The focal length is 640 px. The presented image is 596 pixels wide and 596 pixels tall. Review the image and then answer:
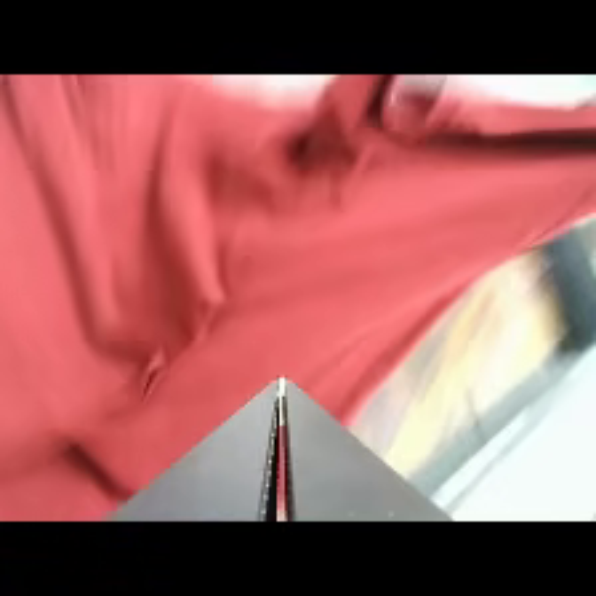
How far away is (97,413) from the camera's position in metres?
0.509

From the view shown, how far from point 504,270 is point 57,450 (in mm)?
657

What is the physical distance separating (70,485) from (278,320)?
0.812 ft

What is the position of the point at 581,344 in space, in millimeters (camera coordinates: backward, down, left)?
(-939, 54, -446)

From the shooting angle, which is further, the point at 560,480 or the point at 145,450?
the point at 560,480

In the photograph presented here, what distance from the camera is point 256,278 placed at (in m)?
0.621

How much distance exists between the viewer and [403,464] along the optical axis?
2.321ft

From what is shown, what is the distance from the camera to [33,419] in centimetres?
47.9

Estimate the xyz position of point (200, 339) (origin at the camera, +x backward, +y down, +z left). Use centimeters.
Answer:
(-57.6, 2.8, 7.0)

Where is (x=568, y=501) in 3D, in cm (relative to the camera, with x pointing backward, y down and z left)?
(-85.0, 25.8, -38.6)

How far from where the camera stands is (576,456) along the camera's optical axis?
0.899 m

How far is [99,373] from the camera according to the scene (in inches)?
20.29

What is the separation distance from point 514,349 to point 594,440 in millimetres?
205

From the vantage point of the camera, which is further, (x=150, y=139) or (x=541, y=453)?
(x=541, y=453)

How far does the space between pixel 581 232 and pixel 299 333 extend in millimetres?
535

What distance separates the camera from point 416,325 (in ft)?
2.508

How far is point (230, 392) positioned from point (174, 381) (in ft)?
0.186

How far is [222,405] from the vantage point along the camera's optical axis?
0.577 m

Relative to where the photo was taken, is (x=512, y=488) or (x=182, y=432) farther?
(x=512, y=488)

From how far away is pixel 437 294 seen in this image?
0.782 metres

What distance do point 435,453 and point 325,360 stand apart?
0.192 metres
